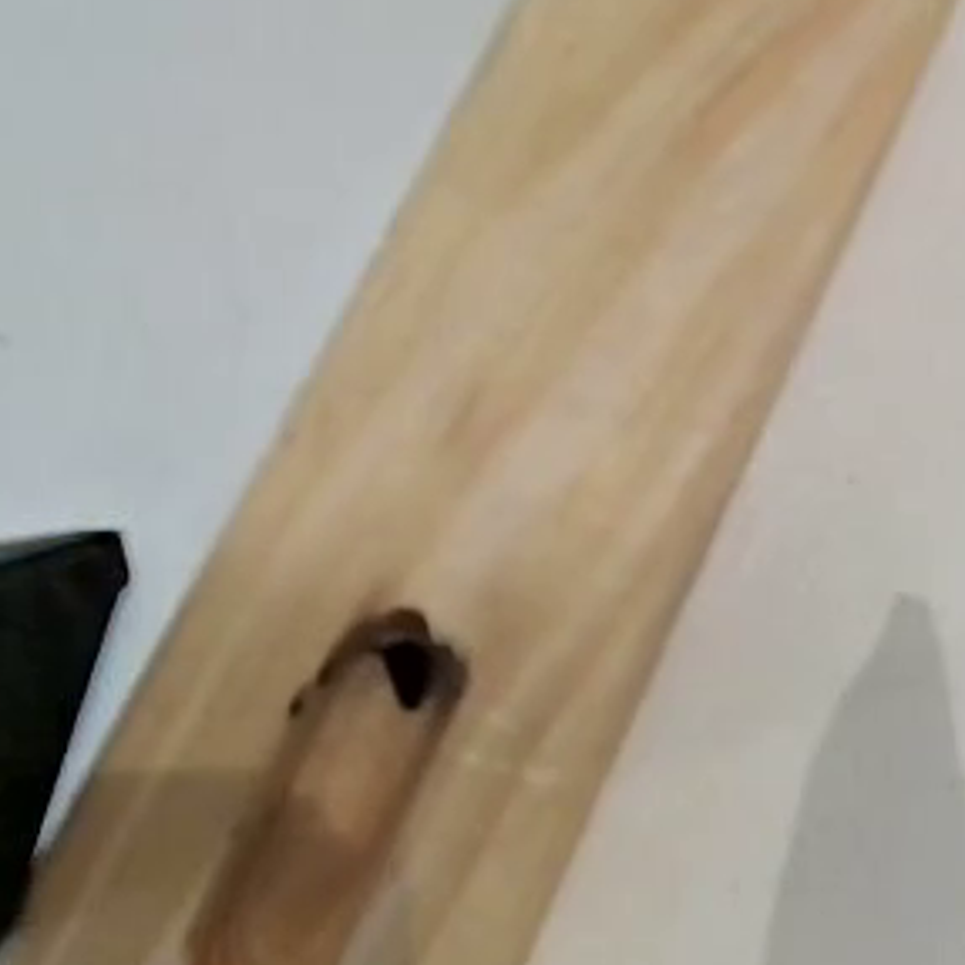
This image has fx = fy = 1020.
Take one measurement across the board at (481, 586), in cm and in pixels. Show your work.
Physical size ≈ 4.2 cm
Opposite edges: (261, 469), (647, 675)
Apparent size = sqrt((647 - 261)^2 + (675 - 469)^2) = 438 px
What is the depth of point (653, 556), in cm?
10.0
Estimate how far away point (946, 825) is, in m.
0.107
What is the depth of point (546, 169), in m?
0.106
